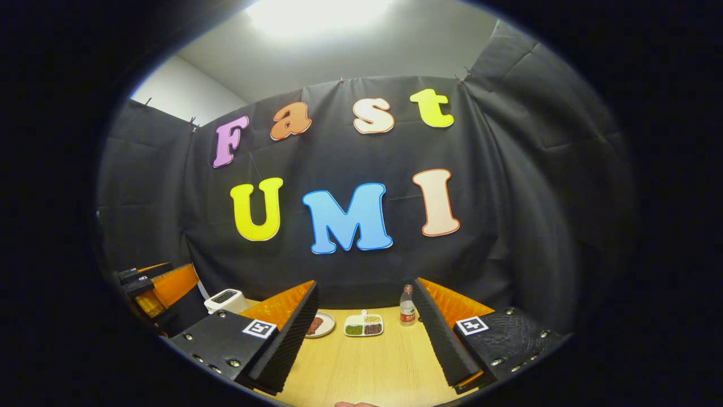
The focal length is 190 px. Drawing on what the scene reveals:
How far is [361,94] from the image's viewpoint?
0.808m

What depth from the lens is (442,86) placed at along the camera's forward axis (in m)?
0.783

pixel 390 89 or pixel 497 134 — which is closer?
pixel 497 134

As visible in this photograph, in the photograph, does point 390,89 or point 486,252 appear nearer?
point 486,252

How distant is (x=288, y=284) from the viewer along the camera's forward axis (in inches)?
29.47

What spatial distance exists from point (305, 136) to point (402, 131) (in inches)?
18.28

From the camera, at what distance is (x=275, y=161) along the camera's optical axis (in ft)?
2.555

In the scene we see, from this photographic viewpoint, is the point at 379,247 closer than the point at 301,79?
Yes

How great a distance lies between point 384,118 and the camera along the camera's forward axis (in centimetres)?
77.7

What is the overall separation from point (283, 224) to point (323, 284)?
35.7 centimetres

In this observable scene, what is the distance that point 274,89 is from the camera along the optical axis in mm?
1687

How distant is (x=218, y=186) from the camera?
77.6 centimetres

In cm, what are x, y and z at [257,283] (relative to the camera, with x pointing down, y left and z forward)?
(44.1, 54.0, 74.9)

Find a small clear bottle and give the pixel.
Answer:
(406, 306)

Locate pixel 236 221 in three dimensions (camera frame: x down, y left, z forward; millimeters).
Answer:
(80, 643, 763)

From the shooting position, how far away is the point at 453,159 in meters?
0.736

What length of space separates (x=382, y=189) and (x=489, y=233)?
0.547 meters

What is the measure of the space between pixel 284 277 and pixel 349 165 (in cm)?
66.0
